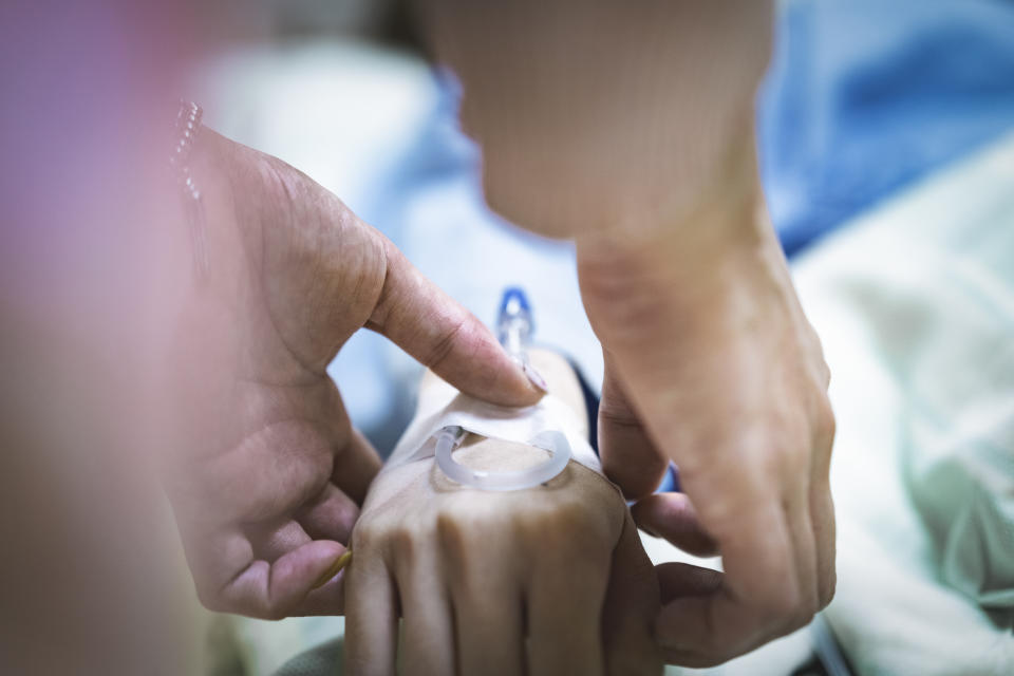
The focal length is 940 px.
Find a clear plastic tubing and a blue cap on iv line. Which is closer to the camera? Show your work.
Clear plastic tubing: at (503, 477), depth ≈ 26.2 cm
Blue cap on iv line: at (514, 322), depth ≈ 38.2 cm
Compare the depths: 26.2 < 38.2
Answer: clear plastic tubing
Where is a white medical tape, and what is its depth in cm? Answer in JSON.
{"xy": [491, 426], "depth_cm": 30.3}
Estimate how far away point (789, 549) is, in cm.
23.1
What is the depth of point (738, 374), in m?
0.224
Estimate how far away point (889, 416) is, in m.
0.375
